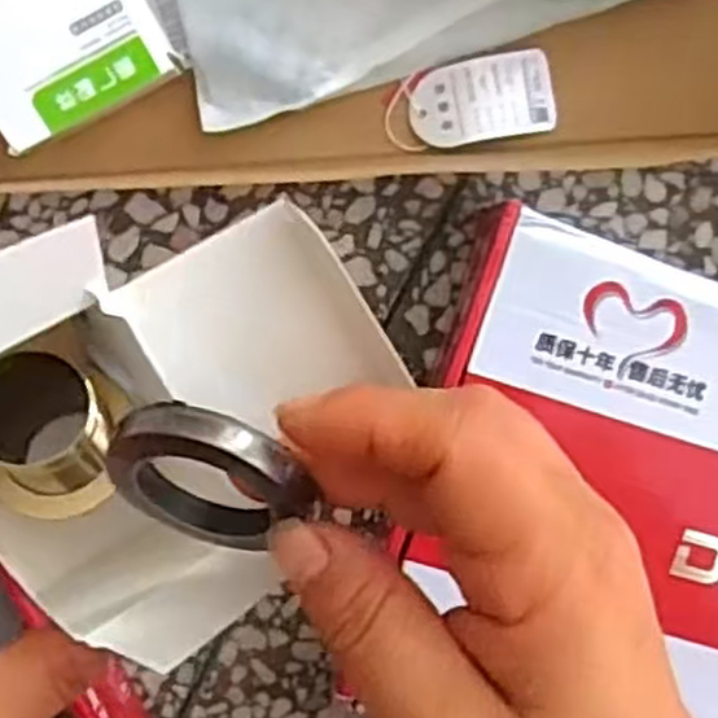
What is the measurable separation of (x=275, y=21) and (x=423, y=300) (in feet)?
0.451

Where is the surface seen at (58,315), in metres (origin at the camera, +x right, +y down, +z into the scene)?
(-0.072, -0.010, 0.237)

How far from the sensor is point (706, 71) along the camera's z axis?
43.6 cm

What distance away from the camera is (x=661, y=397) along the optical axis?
39.0 cm

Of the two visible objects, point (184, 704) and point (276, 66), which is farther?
point (184, 704)

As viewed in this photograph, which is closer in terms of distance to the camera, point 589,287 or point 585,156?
point 589,287

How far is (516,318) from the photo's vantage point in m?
0.388

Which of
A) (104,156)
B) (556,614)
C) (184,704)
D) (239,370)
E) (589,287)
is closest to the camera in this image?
(556,614)

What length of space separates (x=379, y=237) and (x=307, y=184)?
0.132ft

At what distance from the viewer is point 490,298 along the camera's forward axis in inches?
15.32

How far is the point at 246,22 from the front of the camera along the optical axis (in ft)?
1.344

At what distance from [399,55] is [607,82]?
0.314 ft

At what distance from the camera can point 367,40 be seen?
1.363 ft

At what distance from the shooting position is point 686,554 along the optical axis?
40.5 cm

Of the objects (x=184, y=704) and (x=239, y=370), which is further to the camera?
(x=184, y=704)

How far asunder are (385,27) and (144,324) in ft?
0.737

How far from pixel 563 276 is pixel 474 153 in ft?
0.271

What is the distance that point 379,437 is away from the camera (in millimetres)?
191

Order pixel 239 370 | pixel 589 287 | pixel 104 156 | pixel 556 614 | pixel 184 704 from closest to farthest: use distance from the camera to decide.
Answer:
pixel 556 614 → pixel 239 370 → pixel 589 287 → pixel 104 156 → pixel 184 704

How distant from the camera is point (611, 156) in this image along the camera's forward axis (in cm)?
44.3

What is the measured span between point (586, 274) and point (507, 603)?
22.0cm

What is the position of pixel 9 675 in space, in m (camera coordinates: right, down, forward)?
(-0.087, 0.079, 0.247)

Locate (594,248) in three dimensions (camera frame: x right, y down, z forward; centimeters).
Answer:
(9.2, -4.3, 38.2)
